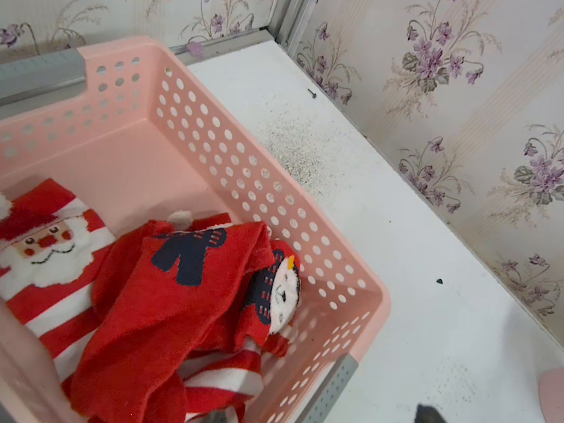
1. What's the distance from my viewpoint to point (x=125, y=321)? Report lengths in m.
Around 0.255 m.
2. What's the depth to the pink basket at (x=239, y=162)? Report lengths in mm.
Around 334 mm.
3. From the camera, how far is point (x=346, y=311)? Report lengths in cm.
Around 32.0 cm.
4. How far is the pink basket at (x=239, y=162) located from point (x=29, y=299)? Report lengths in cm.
Around 17.4 cm.
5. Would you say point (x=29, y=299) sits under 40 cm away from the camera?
Yes.
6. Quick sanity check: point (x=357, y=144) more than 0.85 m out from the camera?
No.
